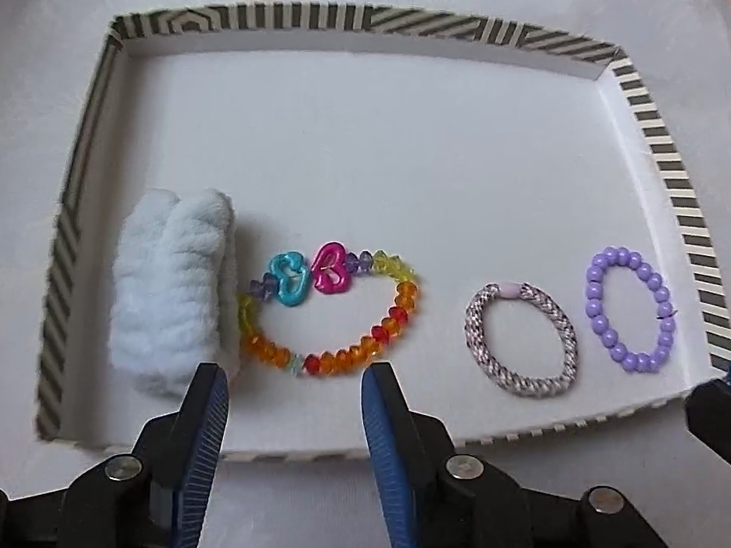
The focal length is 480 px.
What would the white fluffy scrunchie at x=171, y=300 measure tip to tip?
8.0 cm
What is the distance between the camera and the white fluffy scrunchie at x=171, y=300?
17.2 cm
